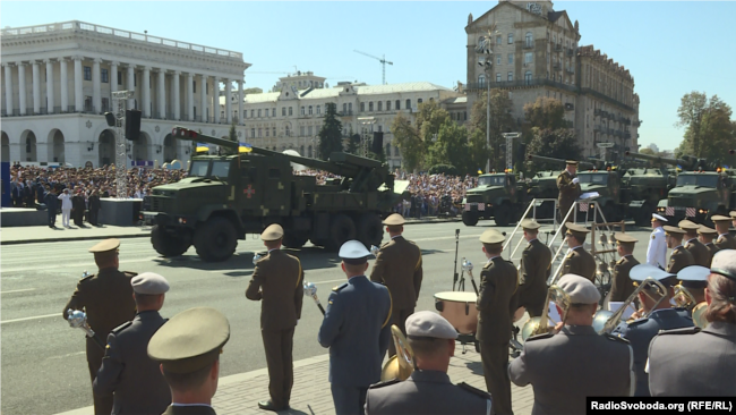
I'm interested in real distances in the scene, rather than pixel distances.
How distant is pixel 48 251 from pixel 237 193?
6.54 metres

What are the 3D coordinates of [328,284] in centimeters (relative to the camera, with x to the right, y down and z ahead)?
(-83, 162, 1510)

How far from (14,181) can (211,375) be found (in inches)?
1456

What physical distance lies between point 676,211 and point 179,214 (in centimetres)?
2031

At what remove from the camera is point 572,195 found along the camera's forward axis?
16.0 meters

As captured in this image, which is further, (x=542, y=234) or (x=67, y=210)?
(x=67, y=210)

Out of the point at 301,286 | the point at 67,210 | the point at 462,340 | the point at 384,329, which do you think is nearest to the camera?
the point at 384,329

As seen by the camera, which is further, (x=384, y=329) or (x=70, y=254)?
(x=70, y=254)

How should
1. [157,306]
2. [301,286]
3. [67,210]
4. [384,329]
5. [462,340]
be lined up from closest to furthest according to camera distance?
1. [157,306]
2. [384,329]
3. [301,286]
4. [462,340]
5. [67,210]

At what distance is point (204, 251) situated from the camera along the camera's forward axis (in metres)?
18.1

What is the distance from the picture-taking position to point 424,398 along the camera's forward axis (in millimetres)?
3336

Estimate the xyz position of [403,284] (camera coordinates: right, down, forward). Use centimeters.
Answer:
(40, 85, 798)

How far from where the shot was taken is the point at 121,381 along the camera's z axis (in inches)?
178

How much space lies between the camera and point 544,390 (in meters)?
3.96

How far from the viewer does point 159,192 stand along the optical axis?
729 inches

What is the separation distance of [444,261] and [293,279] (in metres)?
12.3

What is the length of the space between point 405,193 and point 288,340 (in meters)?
17.7

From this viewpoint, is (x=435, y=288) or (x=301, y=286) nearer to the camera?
(x=301, y=286)

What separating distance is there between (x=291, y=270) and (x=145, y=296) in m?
2.56

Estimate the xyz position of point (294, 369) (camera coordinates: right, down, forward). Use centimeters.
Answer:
(-88, 194, 857)

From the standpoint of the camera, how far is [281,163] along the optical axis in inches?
805

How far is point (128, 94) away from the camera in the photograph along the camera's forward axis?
113ft

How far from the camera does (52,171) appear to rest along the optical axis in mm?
41750
